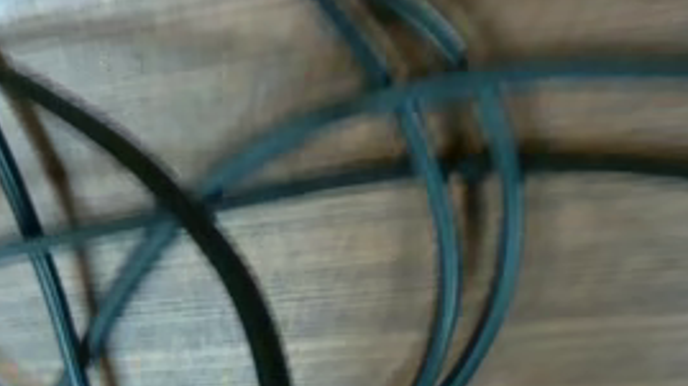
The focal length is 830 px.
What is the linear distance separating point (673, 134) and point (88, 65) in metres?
0.09

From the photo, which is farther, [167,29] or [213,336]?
[213,336]

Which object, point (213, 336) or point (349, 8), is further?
point (213, 336)

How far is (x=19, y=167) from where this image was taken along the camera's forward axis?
0.452 feet

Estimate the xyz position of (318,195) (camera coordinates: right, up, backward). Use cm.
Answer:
(-0.4, -0.1, -13.4)

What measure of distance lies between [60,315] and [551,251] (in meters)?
0.09

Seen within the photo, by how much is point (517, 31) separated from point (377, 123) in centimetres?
2.4

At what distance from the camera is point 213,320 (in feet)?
0.48

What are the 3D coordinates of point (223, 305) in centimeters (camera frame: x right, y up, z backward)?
(-2.1, -2.0, -14.4)

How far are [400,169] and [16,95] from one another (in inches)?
2.45

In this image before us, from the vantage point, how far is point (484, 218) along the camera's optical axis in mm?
132

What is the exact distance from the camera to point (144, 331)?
5.83 inches

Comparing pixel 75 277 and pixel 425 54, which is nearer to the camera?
pixel 425 54

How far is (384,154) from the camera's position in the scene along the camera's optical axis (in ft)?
0.43

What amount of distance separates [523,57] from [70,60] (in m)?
0.07

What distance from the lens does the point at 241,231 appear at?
13.8cm

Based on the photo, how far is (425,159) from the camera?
12.9 centimetres

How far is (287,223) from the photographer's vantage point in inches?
5.36

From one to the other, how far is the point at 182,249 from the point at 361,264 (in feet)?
0.10

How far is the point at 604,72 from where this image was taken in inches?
4.78

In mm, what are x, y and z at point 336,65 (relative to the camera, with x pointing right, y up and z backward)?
(-1, 19, -125)
